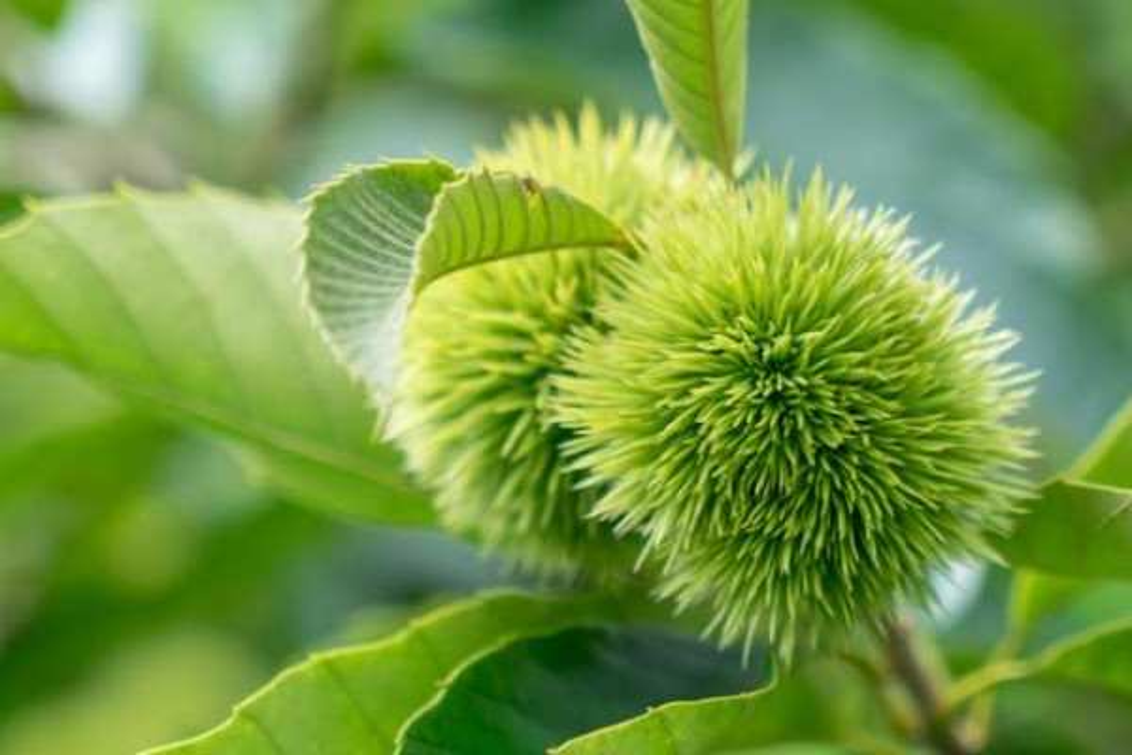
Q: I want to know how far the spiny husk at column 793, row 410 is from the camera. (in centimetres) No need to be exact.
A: 34 centimetres.
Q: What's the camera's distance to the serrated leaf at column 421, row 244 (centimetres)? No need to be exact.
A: 31 centimetres.
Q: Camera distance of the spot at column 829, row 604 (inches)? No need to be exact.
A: 14 inches.
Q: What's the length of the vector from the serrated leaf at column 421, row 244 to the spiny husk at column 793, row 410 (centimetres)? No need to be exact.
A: 6 centimetres.
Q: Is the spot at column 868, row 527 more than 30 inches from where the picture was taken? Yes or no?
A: No.
